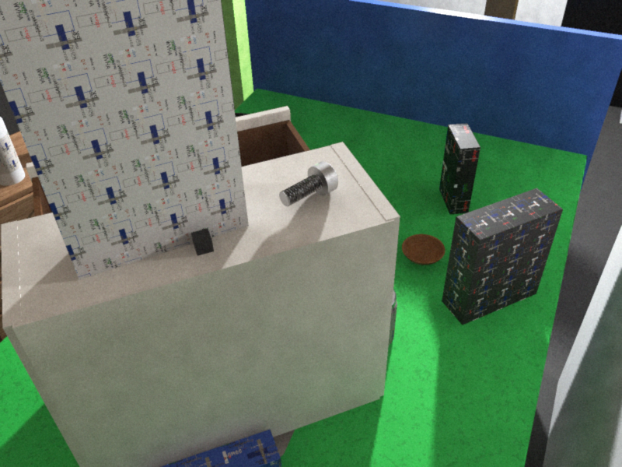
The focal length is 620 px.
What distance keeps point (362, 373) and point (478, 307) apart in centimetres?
27.0

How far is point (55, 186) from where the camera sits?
0.580 metres

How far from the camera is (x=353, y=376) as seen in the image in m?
0.890

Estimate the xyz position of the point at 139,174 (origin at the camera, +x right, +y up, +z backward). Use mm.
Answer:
(-168, 58, -611)

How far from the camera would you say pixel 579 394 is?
144.1 centimetres

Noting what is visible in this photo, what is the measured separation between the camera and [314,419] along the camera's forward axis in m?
0.926

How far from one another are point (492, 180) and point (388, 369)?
1.835 feet

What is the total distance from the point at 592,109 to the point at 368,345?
838 millimetres

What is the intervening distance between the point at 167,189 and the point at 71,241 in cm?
10.8

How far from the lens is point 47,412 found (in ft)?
3.134

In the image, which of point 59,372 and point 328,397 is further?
point 328,397

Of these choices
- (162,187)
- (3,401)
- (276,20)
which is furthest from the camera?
(276,20)

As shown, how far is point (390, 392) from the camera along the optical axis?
3.168 feet

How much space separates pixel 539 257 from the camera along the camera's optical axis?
1.036 meters

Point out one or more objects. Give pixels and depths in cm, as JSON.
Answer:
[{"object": "bowl", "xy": [423, 249], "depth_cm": 119.7}, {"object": "block", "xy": [202, 242], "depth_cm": 67.1}, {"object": "box", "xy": [459, 168], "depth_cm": 119.9}]

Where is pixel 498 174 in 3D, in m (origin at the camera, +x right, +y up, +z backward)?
(0.414, 0.130, -1.373)

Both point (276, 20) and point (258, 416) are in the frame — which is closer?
point (258, 416)

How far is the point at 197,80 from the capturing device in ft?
1.894
